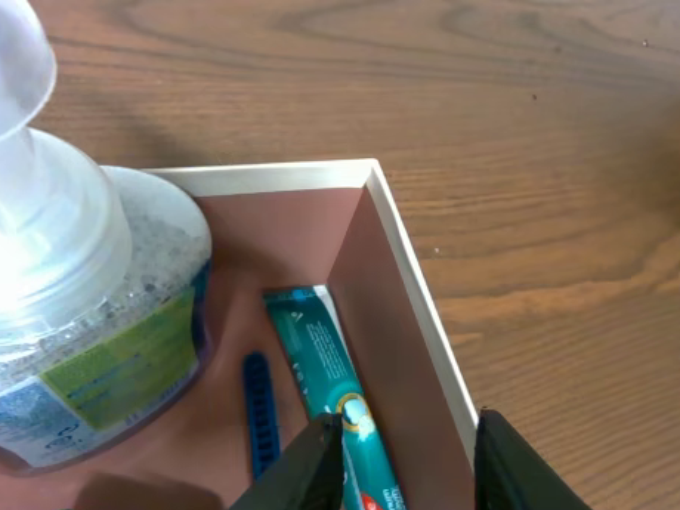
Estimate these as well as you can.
**Question:** What's the range from the camera to the bottle located at x=67, y=241? I need it in cm. Roughly is fine. Reply in plain English.
**Answer:** Its depth is about 9 cm.

**Question:** Based on the hand-eye camera, up or down to aim at the bottle located at x=67, y=241? Reply in plain English.
**Answer:** Direction: up.

**Question:** What's the left-right separation from the fingertips to the bottle located at x=67, y=241? I need it in cm. Roughly is fine. Reply in plain English.
**Answer:** 6 cm left, approximately.

